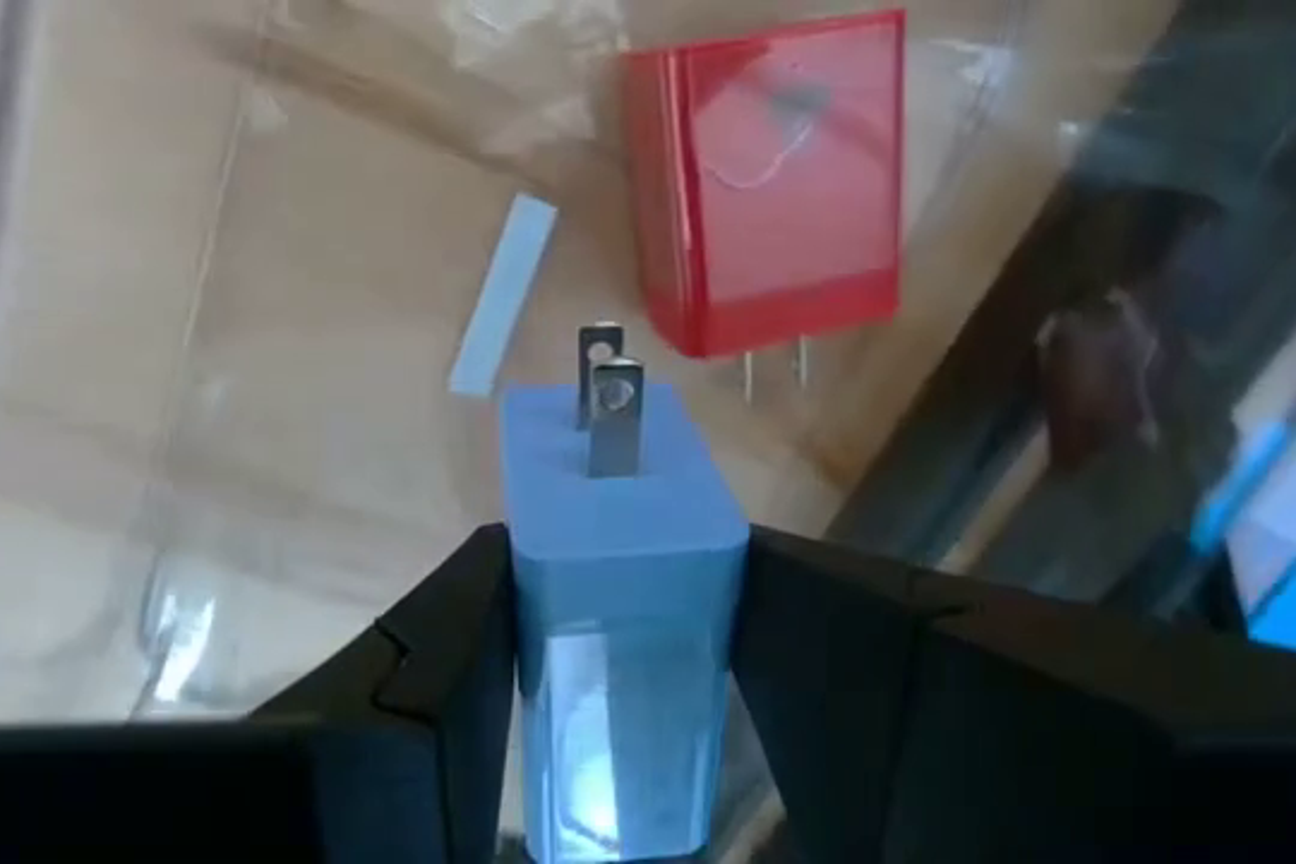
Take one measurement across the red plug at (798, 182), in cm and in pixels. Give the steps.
Real size ≈ 5.1 cm
Edges: (634, 203), (901, 170)
Size in the image = √((901 − 634)² + (203 − 170)²) = 269 px
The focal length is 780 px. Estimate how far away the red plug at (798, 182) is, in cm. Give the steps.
Depth = focal length × real size / size in the image = 780 × 5.1 / 269 = 14.8 cm
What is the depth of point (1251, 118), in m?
0.171
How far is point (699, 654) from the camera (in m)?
0.093
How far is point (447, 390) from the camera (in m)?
0.174
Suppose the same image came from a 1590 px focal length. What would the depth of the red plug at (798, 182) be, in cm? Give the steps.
Depth = focal length × real size / size in the image = 1590 × 5.1 / 269 = 30.1 cm
